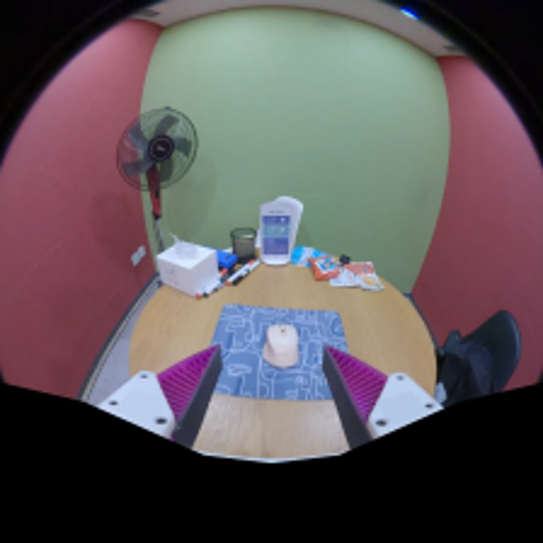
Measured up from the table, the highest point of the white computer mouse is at 4 centimeters.
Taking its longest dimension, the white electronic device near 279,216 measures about 21 centimeters.
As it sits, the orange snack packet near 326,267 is 3 centimeters tall.
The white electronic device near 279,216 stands 20 centimeters high.
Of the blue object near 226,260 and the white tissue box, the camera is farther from the blue object.
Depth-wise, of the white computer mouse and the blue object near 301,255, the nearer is the white computer mouse.
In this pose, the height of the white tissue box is 9 centimeters.
